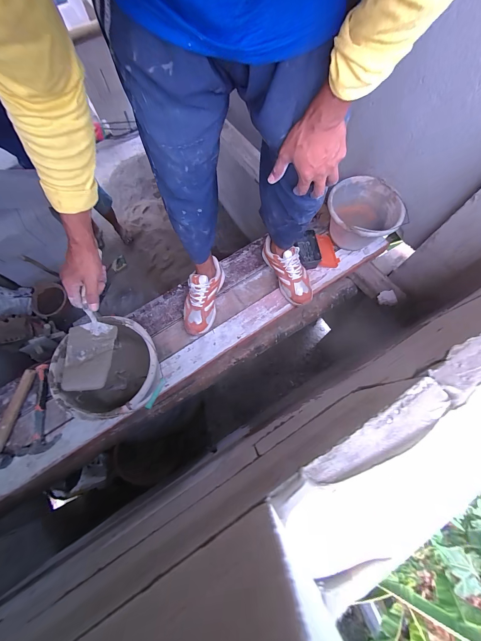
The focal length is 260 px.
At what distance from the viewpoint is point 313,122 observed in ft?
1.33

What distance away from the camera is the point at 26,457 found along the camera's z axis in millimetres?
785

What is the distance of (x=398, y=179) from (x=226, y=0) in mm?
768

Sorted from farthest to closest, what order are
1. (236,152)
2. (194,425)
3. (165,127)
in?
(194,425) > (236,152) > (165,127)

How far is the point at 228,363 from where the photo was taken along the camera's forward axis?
982 millimetres

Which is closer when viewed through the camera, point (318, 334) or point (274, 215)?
point (274, 215)

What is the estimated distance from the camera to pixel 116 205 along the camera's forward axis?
2.43 m

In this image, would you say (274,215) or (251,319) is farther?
(251,319)

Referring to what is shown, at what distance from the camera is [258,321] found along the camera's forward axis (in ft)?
3.01

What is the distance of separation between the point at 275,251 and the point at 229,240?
142.8 centimetres

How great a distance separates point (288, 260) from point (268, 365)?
1384 millimetres

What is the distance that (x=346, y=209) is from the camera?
100.6 cm

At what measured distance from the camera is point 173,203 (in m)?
0.59

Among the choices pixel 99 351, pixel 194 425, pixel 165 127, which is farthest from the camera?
pixel 194 425

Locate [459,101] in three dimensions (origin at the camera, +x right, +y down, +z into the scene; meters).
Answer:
(0.542, -0.543, 0.646)

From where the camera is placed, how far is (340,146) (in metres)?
0.45

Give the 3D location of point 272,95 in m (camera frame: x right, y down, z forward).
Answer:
(0.050, -0.357, 0.413)

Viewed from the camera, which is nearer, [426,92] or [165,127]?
[165,127]

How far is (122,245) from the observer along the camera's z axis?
2.28 metres

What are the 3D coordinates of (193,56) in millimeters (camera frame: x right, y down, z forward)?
(-68, -379, 374)

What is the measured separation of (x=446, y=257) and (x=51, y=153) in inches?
40.40

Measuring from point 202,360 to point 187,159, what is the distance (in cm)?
58.4

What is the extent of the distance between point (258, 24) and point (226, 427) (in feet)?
5.99
